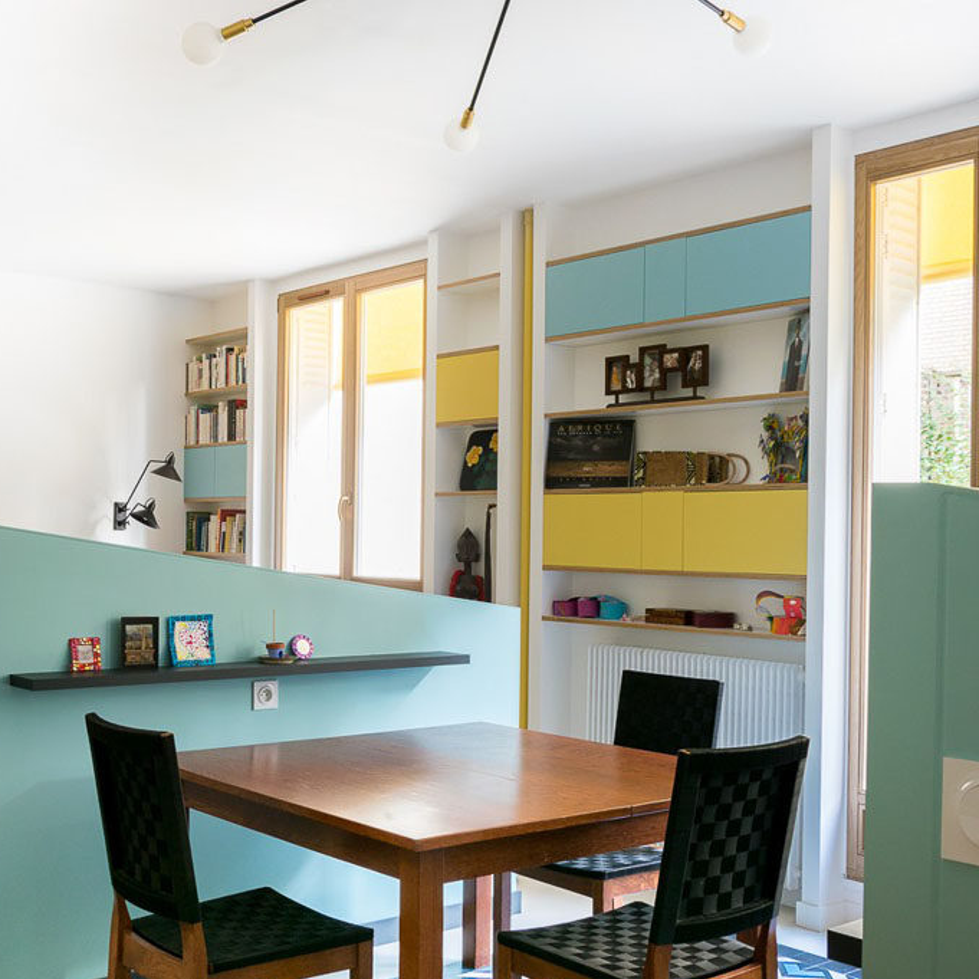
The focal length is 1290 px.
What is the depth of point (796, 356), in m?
4.816
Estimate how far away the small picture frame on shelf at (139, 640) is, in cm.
375.6
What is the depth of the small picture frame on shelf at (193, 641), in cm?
386.5
